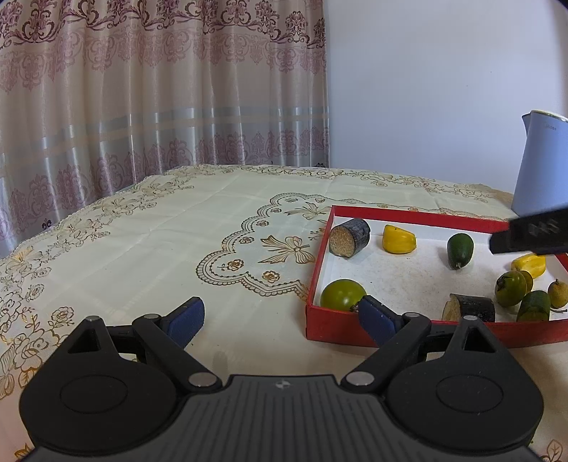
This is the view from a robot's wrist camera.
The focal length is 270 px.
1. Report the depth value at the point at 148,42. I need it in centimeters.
67.8 centimeters
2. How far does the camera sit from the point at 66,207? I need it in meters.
0.608 meters
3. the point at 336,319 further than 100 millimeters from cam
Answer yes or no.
yes
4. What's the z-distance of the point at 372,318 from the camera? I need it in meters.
0.119 meters
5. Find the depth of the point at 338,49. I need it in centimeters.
109.7 centimeters
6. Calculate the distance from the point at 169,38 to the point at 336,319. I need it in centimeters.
98.8 centimeters
